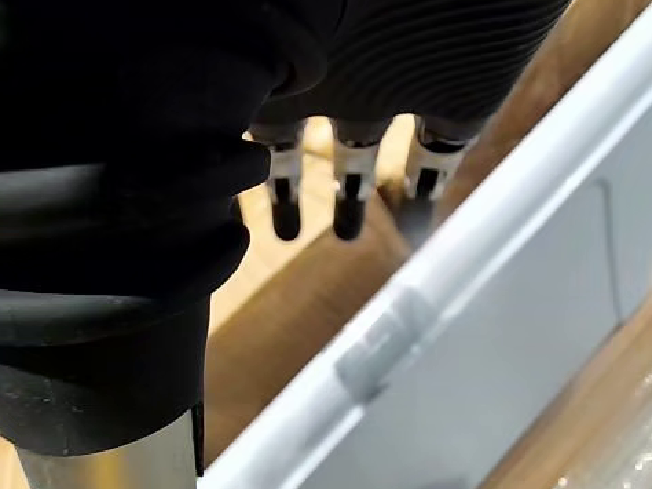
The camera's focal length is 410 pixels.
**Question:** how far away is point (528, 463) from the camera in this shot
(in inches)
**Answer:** 19.3 inches

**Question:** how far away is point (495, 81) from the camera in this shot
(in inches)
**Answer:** 3.6 inches

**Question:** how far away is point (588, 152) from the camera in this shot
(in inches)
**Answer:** 9.6 inches

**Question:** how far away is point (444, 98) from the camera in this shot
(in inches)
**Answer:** 3.7 inches

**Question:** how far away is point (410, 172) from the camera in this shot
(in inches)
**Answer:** 5.5 inches

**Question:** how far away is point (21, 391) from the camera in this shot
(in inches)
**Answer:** 2.2 inches

